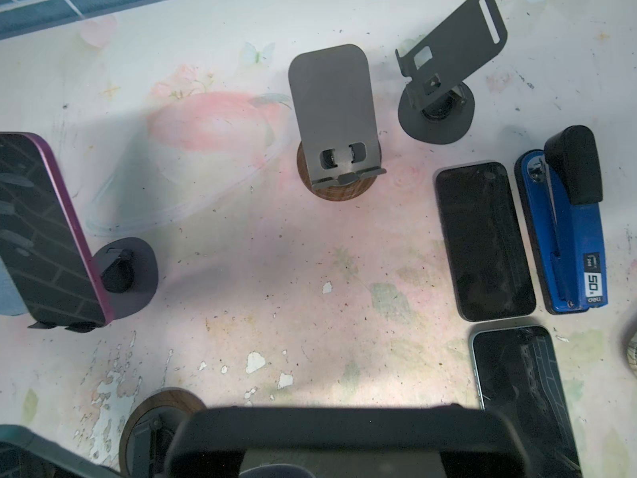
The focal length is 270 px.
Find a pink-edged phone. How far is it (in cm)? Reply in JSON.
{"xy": [50, 287], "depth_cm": 22.0}
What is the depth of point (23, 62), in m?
0.363
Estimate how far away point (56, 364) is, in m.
0.285
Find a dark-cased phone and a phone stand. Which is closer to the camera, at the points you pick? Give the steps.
Dark-cased phone: at (475, 200), depth ~ 27.3 cm
Phone stand: at (329, 75), depth ~ 22.4 cm
Compare the depths: 22.4 < 27.3
Answer: phone stand
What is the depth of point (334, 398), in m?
0.258
